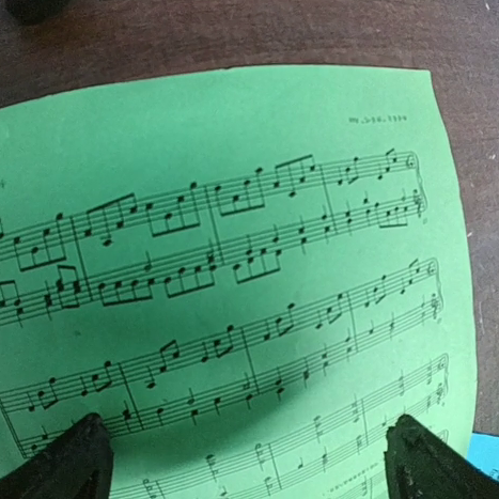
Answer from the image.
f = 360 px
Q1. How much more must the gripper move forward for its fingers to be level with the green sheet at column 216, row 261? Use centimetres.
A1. 3.1 centimetres.

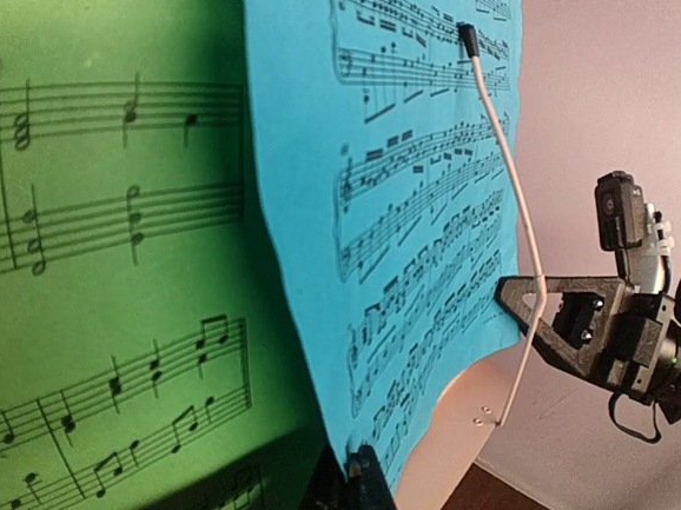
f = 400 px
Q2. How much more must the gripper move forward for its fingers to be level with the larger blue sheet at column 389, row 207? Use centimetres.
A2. 3.0 centimetres.

